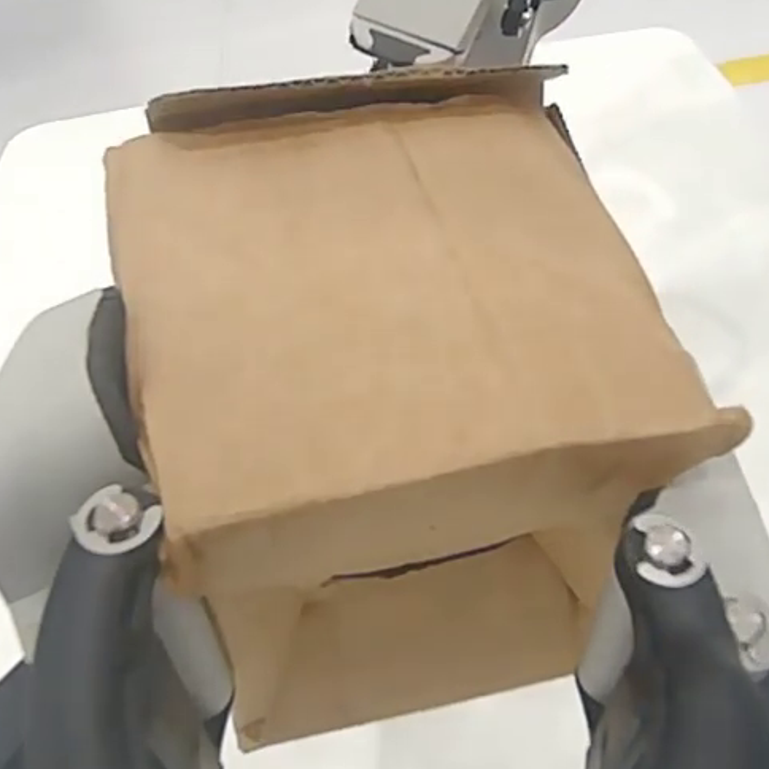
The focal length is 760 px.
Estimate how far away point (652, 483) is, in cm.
9.7
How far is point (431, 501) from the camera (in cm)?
8.8
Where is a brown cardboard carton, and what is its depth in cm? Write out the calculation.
Location: (407, 372)
Opposite edges: (141, 434), (673, 335)
Span in pixels = √((673 - 141)² + (434 - 335)²) = 541 px
Actual span ≈ 6.8 cm
Depth = focal length · actual span / span in pixels = 760 · 6.8 / 541 = 9.6 cm
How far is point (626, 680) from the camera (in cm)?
8.8
